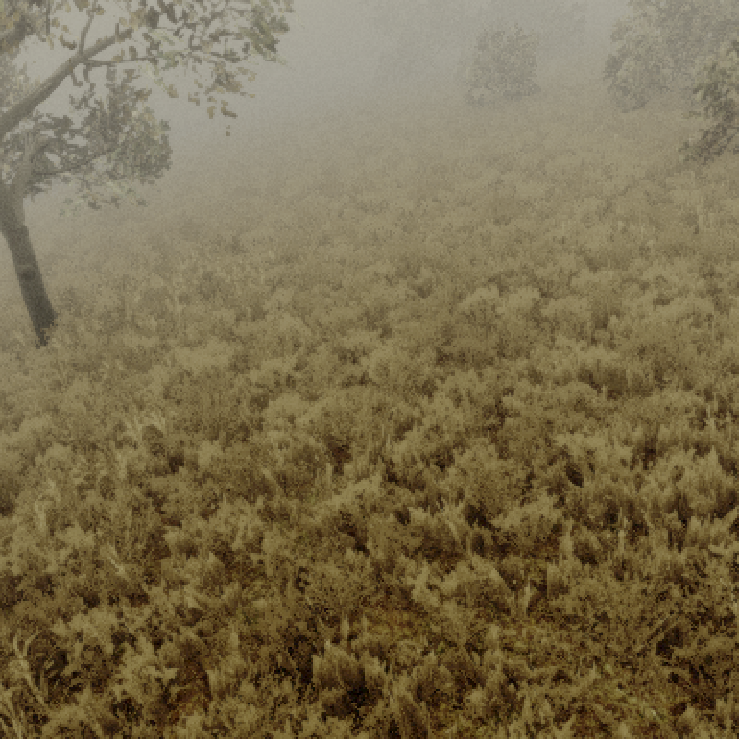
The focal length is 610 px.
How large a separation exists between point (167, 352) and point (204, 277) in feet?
10.3

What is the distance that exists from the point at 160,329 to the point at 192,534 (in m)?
5.16

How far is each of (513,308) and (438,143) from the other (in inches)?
513

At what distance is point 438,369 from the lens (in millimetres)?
7101

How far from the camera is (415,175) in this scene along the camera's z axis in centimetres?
1612

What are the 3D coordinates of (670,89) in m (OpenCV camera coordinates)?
(8.74, -8.30, 18.82)

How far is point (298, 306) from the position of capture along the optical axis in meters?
9.51

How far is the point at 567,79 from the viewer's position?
2644 centimetres

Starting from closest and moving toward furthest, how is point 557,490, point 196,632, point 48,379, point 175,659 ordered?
point 175,659, point 196,632, point 557,490, point 48,379

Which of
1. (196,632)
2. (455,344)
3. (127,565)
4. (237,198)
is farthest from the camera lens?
(237,198)

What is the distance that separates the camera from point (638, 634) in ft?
12.5

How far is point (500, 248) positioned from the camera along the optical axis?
32.0ft

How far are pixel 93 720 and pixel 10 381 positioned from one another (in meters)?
6.86

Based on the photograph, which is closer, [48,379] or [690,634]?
[690,634]

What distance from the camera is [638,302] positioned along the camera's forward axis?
7489mm

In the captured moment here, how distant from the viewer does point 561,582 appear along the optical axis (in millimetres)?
4478

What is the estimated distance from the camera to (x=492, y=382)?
6.75 metres

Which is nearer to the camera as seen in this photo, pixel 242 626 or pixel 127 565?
pixel 242 626

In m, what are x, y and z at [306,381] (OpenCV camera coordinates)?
(-0.78, 0.12, 7.24)

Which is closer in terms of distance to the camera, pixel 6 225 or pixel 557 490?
pixel 557 490

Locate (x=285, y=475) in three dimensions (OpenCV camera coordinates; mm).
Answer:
(-863, 1034, 6083)

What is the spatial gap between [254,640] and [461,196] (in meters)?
11.1
